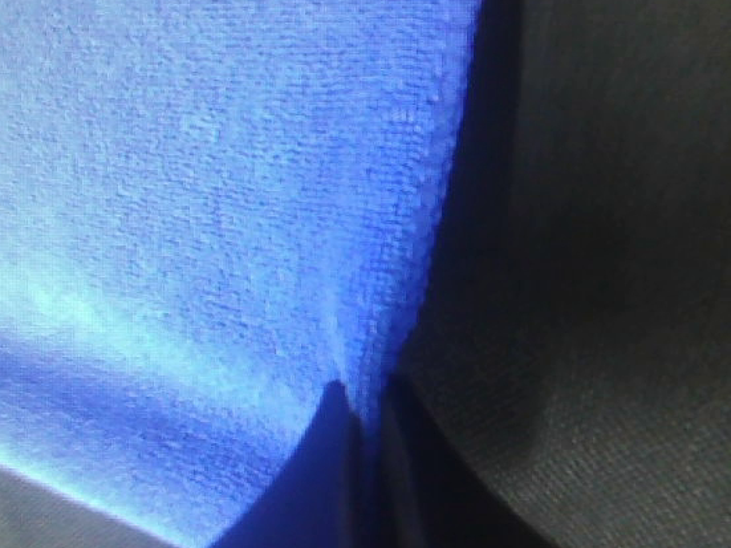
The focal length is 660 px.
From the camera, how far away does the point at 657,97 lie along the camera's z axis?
0.099 m

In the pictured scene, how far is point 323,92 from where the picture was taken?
12.5 centimetres

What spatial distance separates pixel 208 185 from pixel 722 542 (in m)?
0.120

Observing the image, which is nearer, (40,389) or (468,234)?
(468,234)

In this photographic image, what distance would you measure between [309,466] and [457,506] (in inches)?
0.80

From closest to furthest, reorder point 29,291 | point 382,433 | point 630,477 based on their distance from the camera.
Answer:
point 382,433
point 630,477
point 29,291

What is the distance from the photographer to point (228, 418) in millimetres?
149

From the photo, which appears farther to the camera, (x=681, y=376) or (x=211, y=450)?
(x=211, y=450)

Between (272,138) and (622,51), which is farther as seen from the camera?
(272,138)

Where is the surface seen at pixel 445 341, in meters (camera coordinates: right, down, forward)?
(0.015, 0.013, 0.129)

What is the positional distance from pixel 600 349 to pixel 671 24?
0.054m

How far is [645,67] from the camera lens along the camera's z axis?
98 millimetres

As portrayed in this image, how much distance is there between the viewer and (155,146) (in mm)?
142

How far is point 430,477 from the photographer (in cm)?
8.4

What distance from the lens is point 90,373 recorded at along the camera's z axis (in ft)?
0.539

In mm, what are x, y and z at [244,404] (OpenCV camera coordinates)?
(-27, 29, 147)

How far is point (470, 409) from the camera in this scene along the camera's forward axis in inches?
5.20

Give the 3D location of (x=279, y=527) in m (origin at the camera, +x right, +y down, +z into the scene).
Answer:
(-0.009, 0.028, 0.074)

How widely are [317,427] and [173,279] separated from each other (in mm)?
65

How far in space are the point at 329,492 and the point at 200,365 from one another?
0.076 metres

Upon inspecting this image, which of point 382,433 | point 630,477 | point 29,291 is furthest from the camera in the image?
point 29,291

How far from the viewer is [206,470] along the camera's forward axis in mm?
153

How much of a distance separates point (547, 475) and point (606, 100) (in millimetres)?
73
